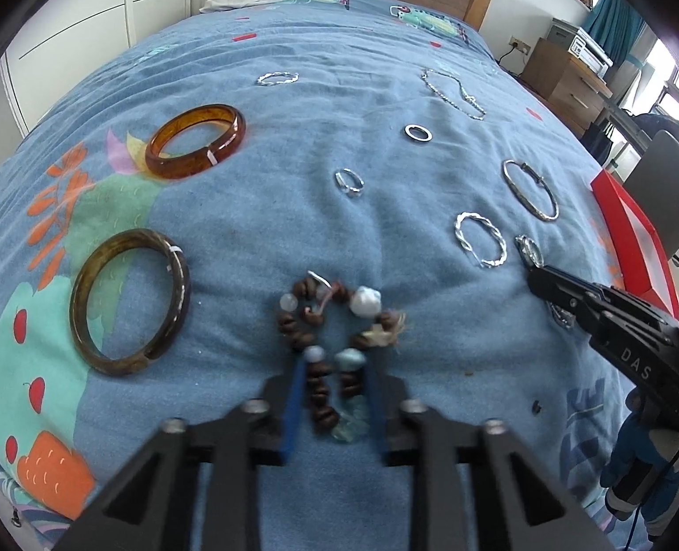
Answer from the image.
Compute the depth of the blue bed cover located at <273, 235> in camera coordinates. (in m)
Its depth is about 0.127 metres.
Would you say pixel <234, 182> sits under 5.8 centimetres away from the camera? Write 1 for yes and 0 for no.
0
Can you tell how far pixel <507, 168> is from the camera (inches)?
7.5 inches from the camera.
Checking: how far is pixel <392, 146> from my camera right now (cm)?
Maybe 17.2 centimetres.
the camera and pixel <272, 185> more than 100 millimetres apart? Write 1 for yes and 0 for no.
1
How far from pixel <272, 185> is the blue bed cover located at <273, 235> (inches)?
I'd say 1.4 inches.
